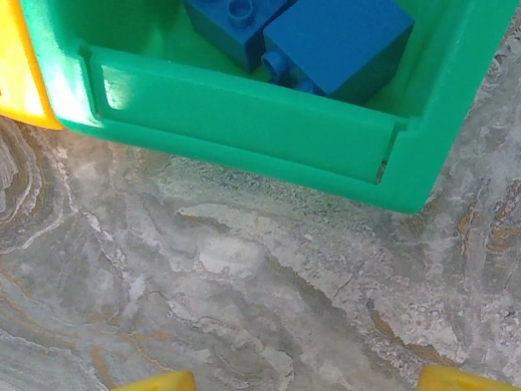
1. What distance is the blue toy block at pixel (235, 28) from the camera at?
13.8cm
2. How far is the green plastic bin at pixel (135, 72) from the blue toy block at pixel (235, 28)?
4.5cm
